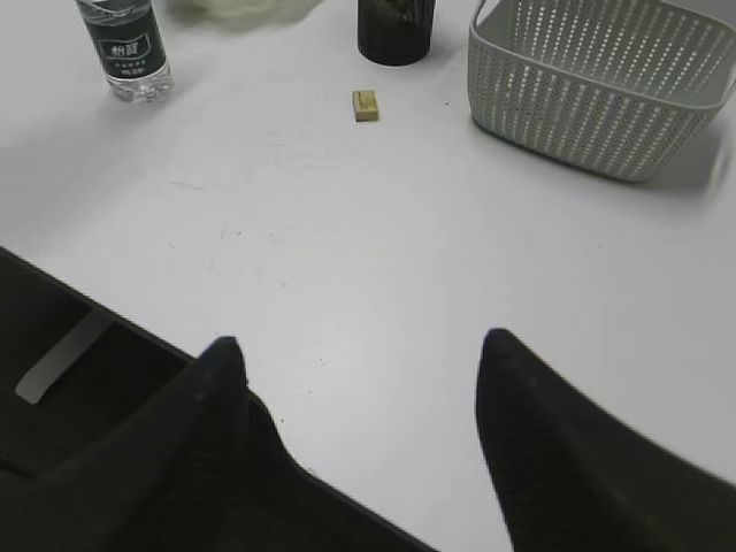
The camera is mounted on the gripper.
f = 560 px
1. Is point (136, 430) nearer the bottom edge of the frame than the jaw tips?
yes
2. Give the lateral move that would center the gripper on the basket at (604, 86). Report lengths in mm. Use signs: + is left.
-180
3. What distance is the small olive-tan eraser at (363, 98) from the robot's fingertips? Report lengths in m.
0.441
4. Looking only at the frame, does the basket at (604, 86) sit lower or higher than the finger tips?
higher
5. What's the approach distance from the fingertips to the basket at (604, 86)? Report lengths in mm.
321
